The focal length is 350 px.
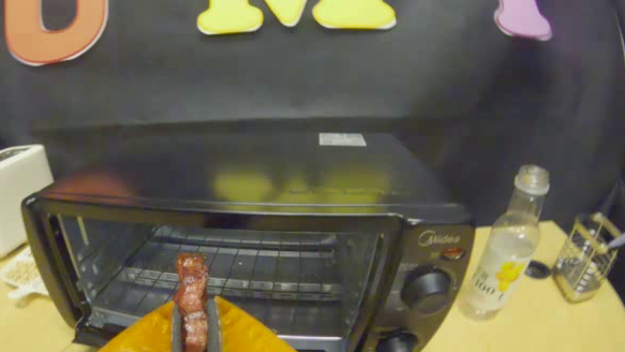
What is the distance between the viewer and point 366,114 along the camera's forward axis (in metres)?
0.594

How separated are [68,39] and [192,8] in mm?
251

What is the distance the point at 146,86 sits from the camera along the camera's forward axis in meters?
0.528

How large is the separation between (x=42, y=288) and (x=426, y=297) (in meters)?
0.461

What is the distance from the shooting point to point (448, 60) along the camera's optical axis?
0.566 metres

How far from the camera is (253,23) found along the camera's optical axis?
1.740ft

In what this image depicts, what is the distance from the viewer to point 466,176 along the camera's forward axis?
636 millimetres

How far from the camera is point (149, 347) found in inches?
3.75

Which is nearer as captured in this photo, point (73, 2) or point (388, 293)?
point (388, 293)

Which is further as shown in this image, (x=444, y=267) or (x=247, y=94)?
(x=247, y=94)

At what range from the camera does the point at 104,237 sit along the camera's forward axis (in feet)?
1.032

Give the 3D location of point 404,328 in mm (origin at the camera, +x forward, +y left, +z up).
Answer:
(254, -87, -138)

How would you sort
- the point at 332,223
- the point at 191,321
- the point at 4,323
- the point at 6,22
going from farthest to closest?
the point at 6,22 > the point at 4,323 > the point at 332,223 > the point at 191,321

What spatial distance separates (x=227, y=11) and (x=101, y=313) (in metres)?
0.551

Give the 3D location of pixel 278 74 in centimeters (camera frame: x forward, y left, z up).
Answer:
(56.2, 5.0, 19.3)

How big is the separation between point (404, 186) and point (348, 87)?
1.152 feet

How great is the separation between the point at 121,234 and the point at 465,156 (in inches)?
23.71

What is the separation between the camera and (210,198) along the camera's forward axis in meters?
0.245

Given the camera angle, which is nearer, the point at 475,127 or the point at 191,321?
the point at 191,321

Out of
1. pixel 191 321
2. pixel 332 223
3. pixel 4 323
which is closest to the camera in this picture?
pixel 191 321

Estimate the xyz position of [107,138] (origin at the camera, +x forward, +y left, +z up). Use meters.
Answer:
(0.543, 0.368, 0.078)

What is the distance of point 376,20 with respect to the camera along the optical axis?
0.544m

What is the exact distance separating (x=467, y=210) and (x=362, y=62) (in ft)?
1.346
